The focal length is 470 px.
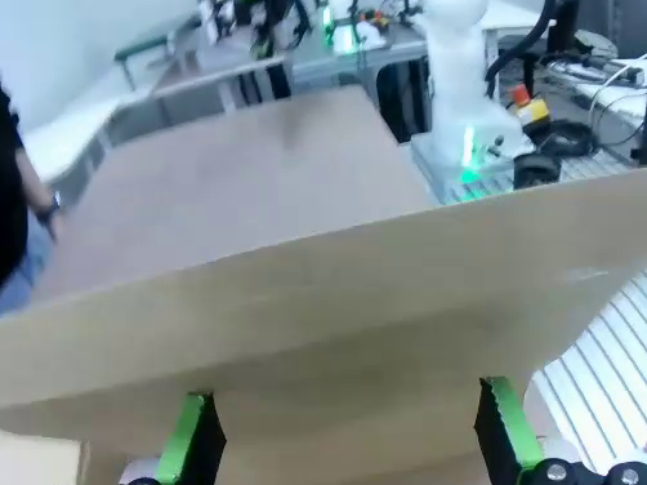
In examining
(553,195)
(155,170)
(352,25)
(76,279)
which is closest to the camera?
(553,195)

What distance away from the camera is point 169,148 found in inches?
35.36

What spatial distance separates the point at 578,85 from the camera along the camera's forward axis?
3.123 ft

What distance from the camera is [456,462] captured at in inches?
12.05

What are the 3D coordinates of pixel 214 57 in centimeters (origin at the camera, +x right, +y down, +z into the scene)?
(-46.0, -78.3, 183.8)

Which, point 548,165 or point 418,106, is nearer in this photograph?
point 548,165

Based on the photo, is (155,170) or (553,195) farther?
(155,170)

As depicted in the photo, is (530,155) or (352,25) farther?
(352,25)

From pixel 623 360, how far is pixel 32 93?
2842mm

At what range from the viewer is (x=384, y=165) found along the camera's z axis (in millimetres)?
674

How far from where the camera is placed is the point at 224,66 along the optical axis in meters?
1.724

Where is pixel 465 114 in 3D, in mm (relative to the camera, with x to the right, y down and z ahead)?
(277, -255, 867)

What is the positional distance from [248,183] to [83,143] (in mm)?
741

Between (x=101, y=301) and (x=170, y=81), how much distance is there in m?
1.803

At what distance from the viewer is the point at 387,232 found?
0.100 meters

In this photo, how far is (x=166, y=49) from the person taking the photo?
190.9 cm

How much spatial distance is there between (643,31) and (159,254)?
139.36 inches

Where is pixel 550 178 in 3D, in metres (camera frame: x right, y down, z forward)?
(0.371, -0.109, 0.700)

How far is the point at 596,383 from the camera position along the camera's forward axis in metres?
0.476

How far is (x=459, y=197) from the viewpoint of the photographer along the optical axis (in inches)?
33.39

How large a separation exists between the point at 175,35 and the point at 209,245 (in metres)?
1.487

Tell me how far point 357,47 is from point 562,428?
1.796m

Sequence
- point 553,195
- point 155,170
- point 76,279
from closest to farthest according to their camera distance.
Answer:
point 553,195
point 76,279
point 155,170
